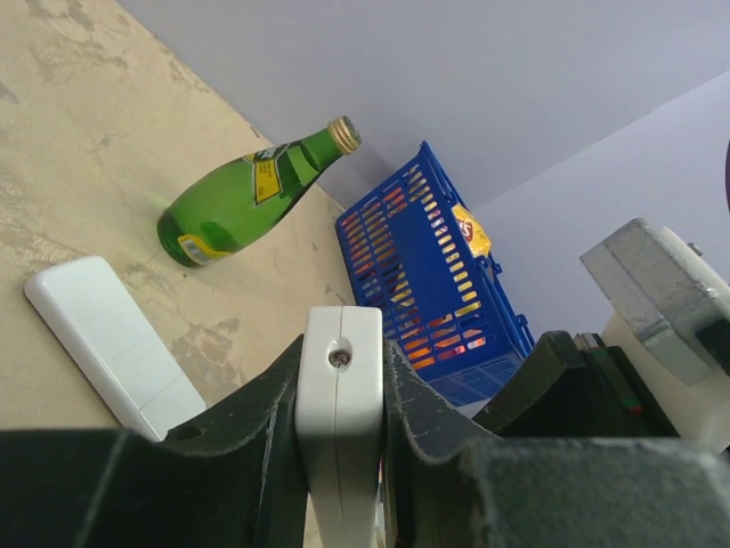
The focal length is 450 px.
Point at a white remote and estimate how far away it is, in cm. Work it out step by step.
Position in the image: (84, 303)
Endpoints: (81, 368), (149, 322)
Size in the image = √((149 - 81)² + (368 - 322)²) = 82 px
Actual size ≈ 5.1 cm
Distance from the camera = focal length · actual size / size in the image = 450 · 5.1 / 82 = 28.0 cm
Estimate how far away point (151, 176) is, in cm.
40.5
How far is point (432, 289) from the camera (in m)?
0.634
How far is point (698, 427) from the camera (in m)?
0.139
